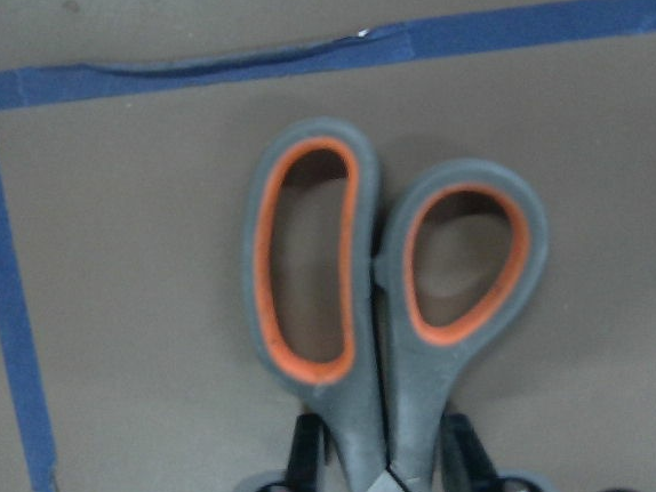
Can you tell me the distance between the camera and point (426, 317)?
0.481ft

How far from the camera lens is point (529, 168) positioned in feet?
0.46

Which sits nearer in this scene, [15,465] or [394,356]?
[394,356]

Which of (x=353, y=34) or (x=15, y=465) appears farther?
(x=15, y=465)

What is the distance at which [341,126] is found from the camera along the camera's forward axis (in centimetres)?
14.0

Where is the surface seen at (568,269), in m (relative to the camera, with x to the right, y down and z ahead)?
(0.065, 0.007, 0.143)

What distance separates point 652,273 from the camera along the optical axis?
0.14 m

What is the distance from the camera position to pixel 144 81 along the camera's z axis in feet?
0.47

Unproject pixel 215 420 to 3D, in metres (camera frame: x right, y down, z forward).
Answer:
(-0.033, 0.051, 0.155)

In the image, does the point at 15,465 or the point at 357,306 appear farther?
the point at 15,465

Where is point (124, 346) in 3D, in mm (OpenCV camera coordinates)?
(-58, 29, 153)

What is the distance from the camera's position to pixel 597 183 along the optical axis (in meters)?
0.14

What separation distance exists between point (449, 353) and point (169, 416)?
8.3 centimetres

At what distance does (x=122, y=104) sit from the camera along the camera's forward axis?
0.14 m

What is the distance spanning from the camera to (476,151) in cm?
14.0

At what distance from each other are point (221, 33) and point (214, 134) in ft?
0.08

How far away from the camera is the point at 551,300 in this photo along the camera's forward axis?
0.14m

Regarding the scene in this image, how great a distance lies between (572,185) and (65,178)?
0.14 metres

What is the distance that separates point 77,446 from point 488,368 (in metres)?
0.12
